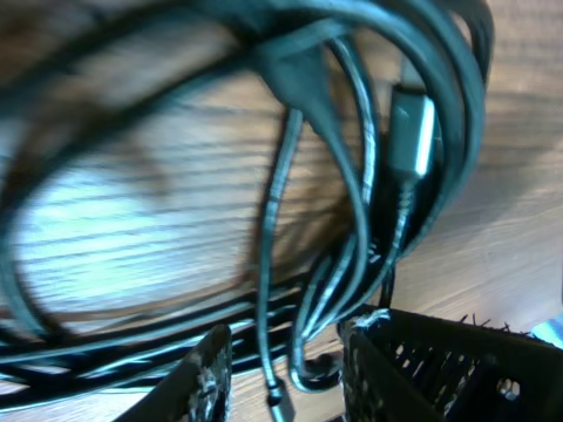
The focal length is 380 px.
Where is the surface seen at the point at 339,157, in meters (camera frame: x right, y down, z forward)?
(0.017, -0.015, 0.108)

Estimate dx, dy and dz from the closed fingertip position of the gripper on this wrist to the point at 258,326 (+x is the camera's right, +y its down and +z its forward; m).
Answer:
(-0.011, 0.011, 0.054)

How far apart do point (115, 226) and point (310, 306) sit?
3.14 inches

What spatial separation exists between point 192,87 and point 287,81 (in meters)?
0.022

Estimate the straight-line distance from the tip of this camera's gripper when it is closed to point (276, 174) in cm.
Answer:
4.6

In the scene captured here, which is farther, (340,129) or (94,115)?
(340,129)

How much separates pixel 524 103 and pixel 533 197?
0.091 m

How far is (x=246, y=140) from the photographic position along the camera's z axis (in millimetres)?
96

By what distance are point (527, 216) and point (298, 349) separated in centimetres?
16.6

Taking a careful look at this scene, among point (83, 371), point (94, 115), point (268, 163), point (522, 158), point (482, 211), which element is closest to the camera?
point (94, 115)

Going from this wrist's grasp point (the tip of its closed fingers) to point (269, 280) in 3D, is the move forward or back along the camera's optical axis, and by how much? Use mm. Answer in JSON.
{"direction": "forward", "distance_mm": 45}

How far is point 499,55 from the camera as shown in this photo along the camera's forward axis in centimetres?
11.5

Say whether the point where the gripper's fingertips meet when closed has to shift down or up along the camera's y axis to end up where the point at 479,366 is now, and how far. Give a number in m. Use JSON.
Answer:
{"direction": "down", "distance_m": 0.023}

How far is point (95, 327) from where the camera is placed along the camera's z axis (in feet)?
0.394

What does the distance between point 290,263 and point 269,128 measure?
0.203 feet

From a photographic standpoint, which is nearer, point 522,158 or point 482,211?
point 522,158

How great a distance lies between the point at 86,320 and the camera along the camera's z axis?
0.380 ft

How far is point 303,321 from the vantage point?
149 mm

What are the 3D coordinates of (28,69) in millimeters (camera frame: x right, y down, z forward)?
(-43, -24, 66)

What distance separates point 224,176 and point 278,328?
0.083 metres

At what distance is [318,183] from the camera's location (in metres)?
0.119

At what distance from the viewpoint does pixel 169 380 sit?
66 millimetres

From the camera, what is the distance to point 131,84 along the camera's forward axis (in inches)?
2.94

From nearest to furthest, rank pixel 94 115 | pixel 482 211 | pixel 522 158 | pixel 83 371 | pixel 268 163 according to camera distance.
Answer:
pixel 94 115
pixel 268 163
pixel 83 371
pixel 522 158
pixel 482 211

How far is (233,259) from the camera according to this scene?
12.7 cm

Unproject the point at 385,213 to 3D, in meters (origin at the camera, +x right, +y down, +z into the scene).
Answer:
(0.036, 0.001, 0.131)
